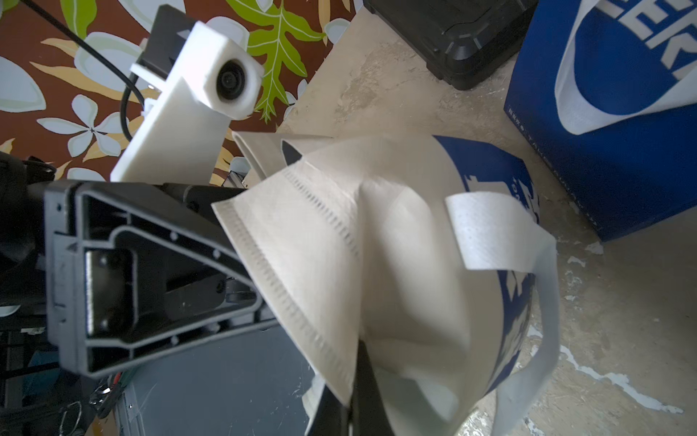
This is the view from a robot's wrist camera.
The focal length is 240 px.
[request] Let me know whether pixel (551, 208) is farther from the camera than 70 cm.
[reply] No
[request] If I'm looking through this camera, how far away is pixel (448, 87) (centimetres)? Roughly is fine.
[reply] 40 cm
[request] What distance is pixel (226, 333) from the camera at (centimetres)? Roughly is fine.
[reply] 9 cm
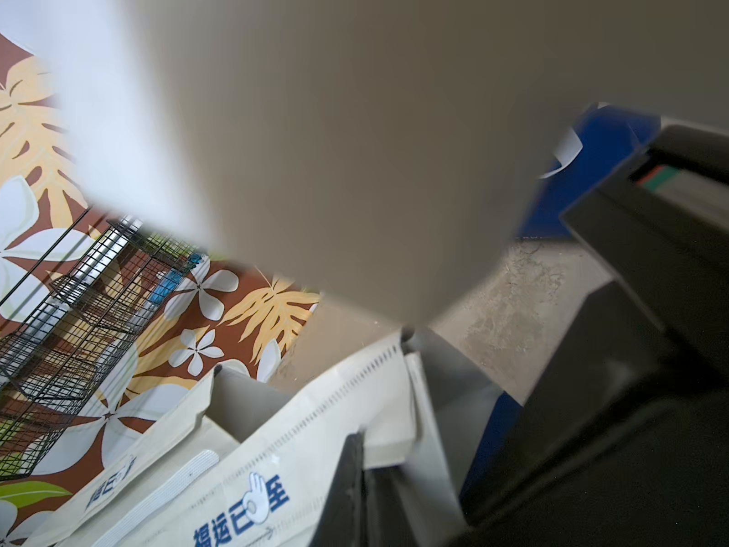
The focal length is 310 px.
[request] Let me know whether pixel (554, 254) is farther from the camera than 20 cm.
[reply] Yes
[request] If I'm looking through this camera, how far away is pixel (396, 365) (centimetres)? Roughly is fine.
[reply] 9 cm
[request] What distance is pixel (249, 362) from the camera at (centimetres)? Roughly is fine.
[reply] 71 cm
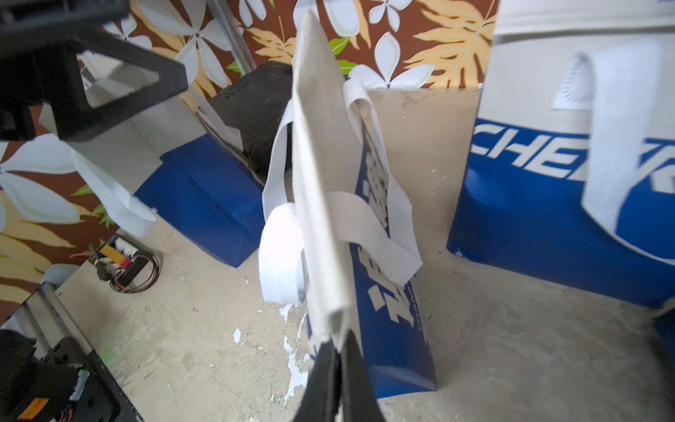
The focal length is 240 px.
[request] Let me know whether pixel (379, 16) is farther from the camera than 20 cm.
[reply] Yes
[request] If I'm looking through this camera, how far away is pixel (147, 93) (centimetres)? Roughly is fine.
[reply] 15 cm
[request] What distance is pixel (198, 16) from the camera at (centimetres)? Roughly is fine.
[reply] 65 cm
